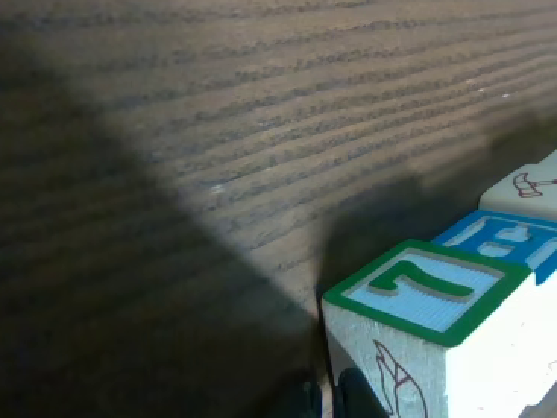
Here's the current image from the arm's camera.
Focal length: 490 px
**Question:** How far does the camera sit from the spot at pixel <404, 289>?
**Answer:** Around 9.1 centimeters.

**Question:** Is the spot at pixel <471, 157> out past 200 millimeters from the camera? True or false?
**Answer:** False.

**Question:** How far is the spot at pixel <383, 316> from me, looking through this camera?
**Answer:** Around 8.5 centimeters.

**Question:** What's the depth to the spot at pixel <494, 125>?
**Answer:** Around 12.9 centimeters.

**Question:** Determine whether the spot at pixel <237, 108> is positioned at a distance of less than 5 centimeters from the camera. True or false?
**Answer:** False.

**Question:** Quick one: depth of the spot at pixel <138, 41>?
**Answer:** Around 6.6 centimeters.

